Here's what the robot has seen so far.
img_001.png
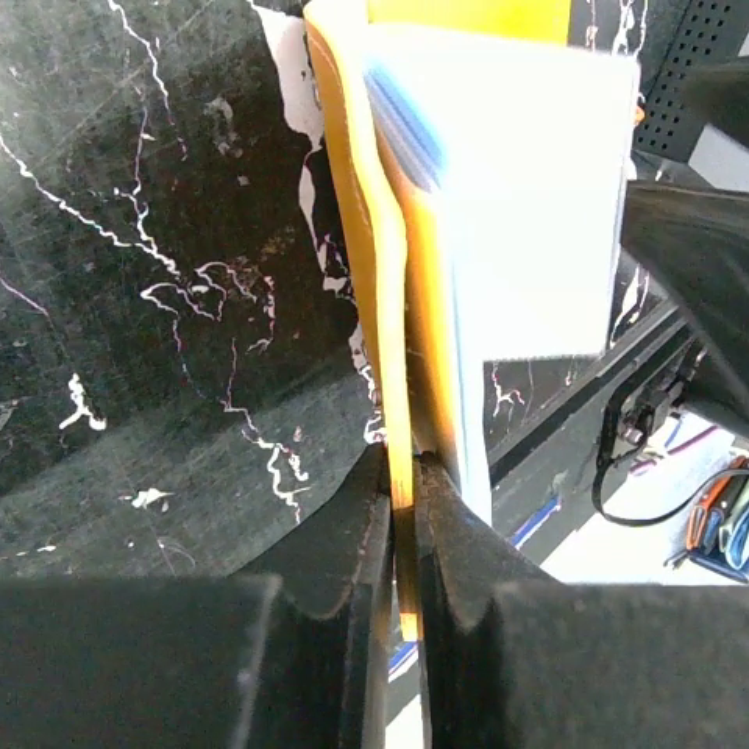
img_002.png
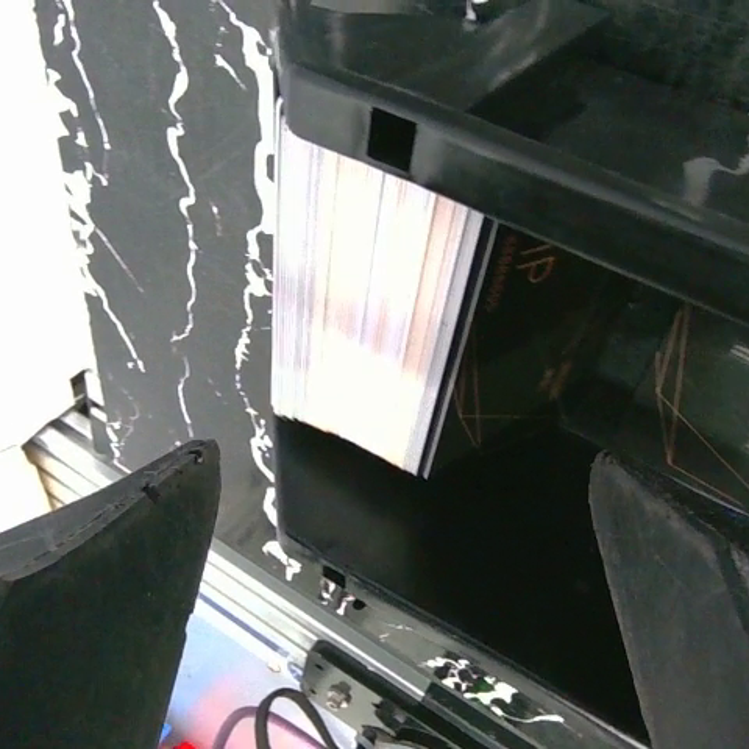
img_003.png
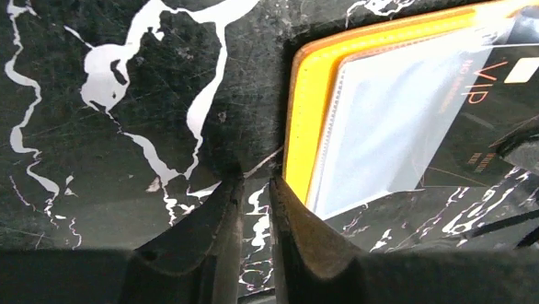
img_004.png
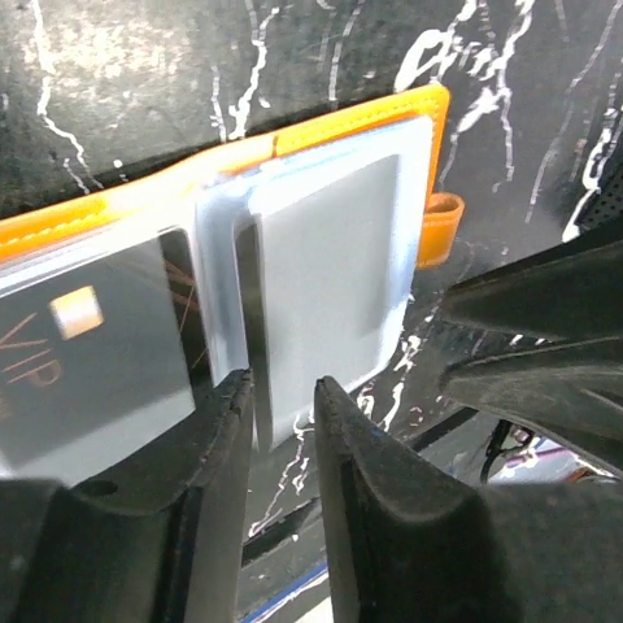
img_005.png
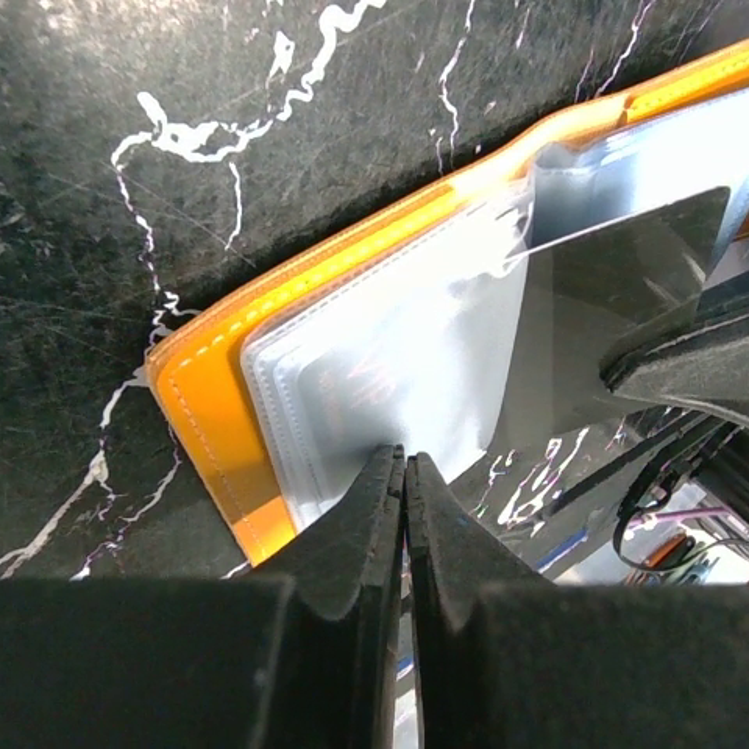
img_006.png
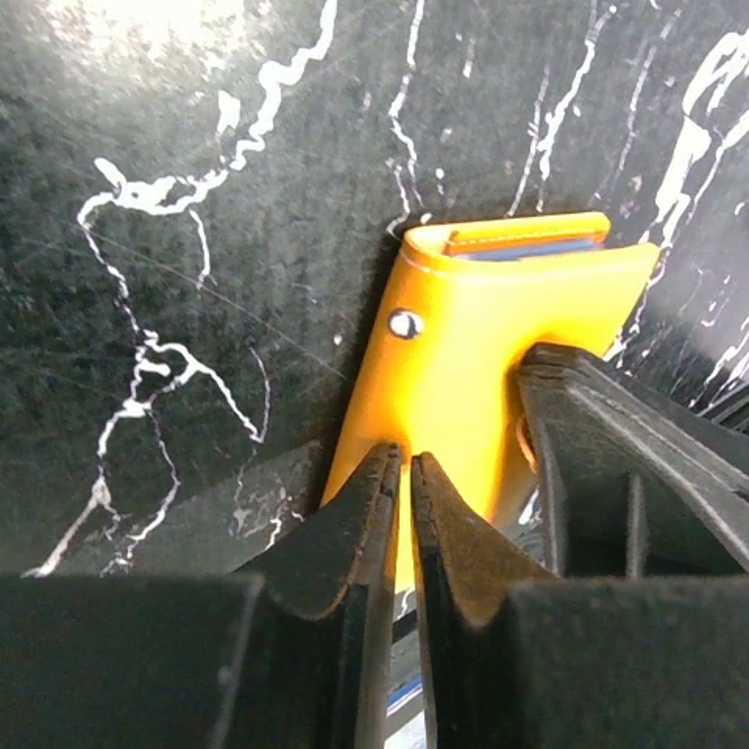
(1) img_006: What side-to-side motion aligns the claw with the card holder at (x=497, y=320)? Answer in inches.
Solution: Probably 0.8 inches right.
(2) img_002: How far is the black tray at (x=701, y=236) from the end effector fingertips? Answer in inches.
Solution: Around 3.5 inches, I'd say.
